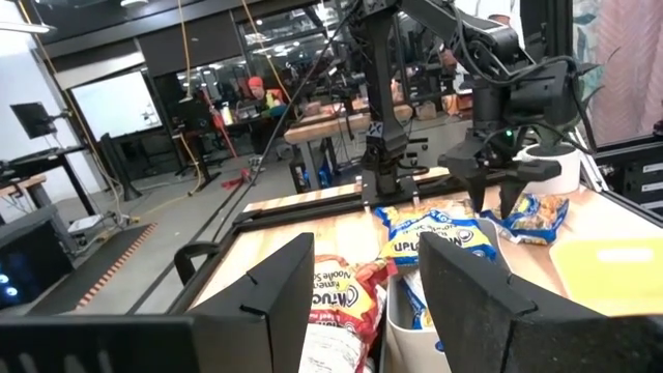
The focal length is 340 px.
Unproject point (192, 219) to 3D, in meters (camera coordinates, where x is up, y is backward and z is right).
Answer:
(-0.316, -3.620, -1.543)

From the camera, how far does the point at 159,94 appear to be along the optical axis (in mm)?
4452

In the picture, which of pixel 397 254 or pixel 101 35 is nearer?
pixel 397 254

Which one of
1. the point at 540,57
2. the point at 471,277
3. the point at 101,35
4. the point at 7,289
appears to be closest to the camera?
the point at 471,277

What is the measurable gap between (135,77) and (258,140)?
184.7 centimetres

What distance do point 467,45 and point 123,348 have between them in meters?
0.567

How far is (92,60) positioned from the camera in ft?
14.563

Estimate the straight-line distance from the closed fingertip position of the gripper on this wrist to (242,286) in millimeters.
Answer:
50

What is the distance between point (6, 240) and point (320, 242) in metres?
3.240

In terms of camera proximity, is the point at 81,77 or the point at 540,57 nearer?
the point at 540,57

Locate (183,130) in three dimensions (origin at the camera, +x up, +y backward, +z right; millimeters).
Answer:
(781, -4347, -1963)

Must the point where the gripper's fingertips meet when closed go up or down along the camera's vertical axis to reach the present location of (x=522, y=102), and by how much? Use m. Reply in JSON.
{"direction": "up", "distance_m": 0.139}

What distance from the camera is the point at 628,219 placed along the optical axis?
51.7cm

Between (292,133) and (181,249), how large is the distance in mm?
1531

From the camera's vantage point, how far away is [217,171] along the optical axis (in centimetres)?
503.5

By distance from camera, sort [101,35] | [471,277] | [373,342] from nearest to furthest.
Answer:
[471,277] → [373,342] → [101,35]

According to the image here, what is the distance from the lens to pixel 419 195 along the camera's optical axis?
75.1cm

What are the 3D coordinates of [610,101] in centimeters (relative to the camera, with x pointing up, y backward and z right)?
(74.6, -277.8, 231.4)

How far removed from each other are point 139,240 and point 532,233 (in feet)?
12.105

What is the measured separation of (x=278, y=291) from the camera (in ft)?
0.217

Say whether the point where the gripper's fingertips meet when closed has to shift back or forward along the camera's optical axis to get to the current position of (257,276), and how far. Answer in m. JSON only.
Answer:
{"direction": "back", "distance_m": 0.036}

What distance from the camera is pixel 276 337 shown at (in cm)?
6.3

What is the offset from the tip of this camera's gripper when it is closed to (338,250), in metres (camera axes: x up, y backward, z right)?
(-0.096, -0.531, -0.003)

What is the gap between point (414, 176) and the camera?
2.660 ft

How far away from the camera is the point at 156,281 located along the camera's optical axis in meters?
2.410

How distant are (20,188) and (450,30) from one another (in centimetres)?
397.4
